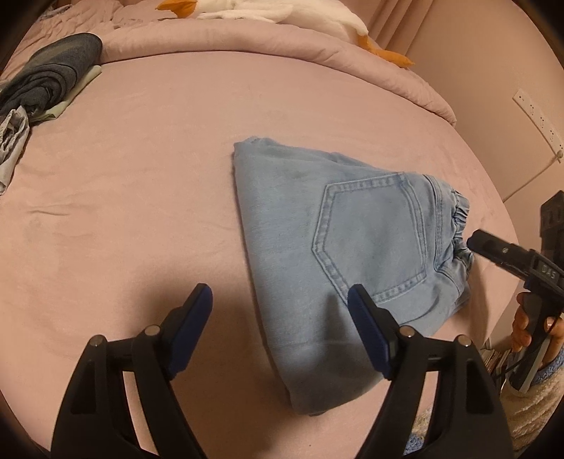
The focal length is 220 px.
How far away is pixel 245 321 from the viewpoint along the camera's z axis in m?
0.12

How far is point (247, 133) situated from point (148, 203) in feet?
0.40

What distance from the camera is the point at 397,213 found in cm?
15.6

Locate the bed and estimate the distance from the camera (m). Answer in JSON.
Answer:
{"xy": [141, 177], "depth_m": 0.152}

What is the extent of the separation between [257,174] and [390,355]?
144 mm

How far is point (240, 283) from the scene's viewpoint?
13.7 cm

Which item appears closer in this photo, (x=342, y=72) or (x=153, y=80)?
(x=153, y=80)

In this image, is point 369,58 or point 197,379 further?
point 369,58

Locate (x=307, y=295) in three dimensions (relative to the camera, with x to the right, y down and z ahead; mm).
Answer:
(15, 40, 132)

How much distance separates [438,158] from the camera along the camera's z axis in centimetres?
34.0

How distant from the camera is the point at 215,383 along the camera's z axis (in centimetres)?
10.1

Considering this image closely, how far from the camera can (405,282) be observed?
142 mm

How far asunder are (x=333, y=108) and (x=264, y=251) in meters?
0.27

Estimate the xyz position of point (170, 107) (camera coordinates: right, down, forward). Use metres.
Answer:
(-0.136, -0.150, 0.204)

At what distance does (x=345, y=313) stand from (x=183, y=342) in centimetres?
9.7

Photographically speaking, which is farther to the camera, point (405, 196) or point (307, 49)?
point (307, 49)

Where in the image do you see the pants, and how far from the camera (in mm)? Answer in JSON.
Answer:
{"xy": [338, 254], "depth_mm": 147}

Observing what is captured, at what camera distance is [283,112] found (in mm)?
247

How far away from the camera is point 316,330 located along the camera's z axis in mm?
119
